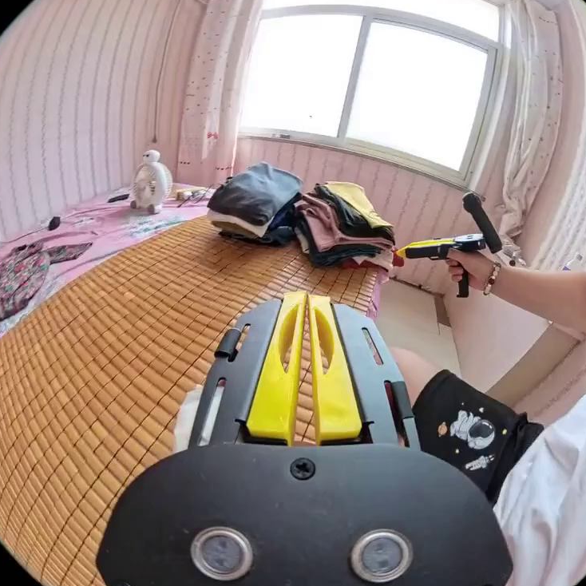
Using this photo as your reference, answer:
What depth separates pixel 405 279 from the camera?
1818mm

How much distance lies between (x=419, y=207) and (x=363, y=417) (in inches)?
69.36

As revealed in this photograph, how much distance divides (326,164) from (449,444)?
178.3 centimetres

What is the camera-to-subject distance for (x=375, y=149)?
144.9 centimetres

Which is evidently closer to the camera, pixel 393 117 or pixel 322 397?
pixel 322 397

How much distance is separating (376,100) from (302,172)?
0.842m

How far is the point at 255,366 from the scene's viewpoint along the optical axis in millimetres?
79

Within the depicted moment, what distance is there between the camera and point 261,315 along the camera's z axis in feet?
0.336

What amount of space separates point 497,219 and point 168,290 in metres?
1.955

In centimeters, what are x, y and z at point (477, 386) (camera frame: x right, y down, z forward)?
(108.4, 55.9, 97.5)

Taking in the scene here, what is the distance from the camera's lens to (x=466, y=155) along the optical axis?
1.190 meters

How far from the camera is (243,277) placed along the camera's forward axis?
660 mm

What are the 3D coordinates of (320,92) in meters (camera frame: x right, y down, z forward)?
(0.184, -1.615, 1.364)

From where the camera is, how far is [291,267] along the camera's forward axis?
737 millimetres

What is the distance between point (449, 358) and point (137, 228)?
79.62 inches

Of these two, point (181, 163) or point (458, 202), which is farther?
point (181, 163)

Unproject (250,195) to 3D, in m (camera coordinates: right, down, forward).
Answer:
(-0.142, -0.312, 0.683)

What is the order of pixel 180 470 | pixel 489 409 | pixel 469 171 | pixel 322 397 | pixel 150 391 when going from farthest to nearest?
1. pixel 469 171
2. pixel 150 391
3. pixel 489 409
4. pixel 322 397
5. pixel 180 470

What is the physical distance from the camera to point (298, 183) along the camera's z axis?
83.0cm

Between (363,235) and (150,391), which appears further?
(363,235)

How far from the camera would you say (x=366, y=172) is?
4.768 feet

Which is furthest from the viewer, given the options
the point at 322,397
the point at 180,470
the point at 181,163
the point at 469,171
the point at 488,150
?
the point at 181,163

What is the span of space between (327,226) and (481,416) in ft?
2.142
